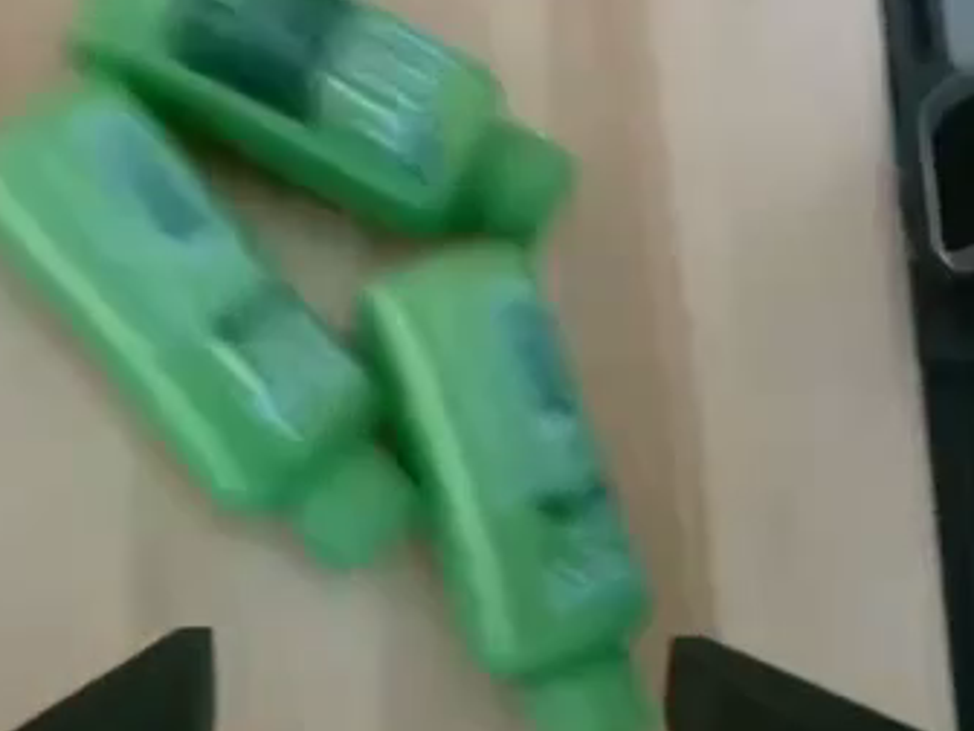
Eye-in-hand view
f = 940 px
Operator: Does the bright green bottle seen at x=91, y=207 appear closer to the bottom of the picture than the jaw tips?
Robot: no
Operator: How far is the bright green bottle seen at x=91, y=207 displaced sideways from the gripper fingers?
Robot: left: 0.056m
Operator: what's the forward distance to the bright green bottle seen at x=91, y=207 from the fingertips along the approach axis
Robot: ~0.072m
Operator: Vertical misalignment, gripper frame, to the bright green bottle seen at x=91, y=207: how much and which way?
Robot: up: 0.049m
